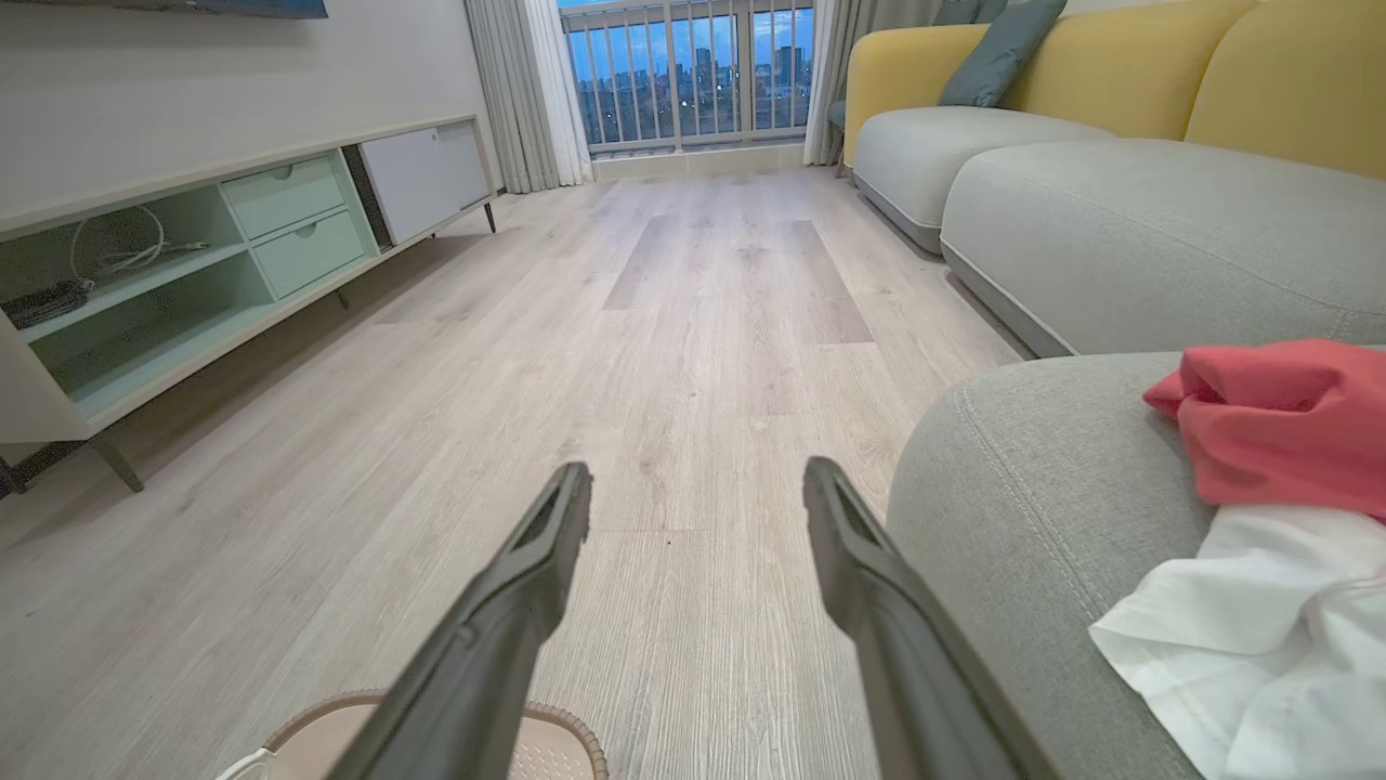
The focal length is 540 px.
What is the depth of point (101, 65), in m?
1.237
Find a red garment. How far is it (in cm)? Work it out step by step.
Position in the image: (1278, 407)
Edge pixels: (1264, 347), (1264, 502)
Size in the image = 502 - 347 = 155 px
Physical size ~ 7.0 cm
Distance from the camera = focal length * physical size / size in the image = 540 * 7.0 / 155 = 24.4 cm
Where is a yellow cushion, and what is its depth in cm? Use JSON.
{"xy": [1292, 95], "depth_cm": 109.9}
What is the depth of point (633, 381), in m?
1.249
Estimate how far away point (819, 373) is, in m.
1.207
